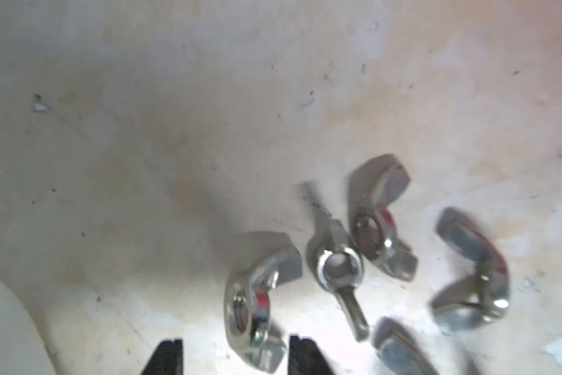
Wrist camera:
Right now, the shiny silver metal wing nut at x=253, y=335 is 0.028 metres from the gripper tips.
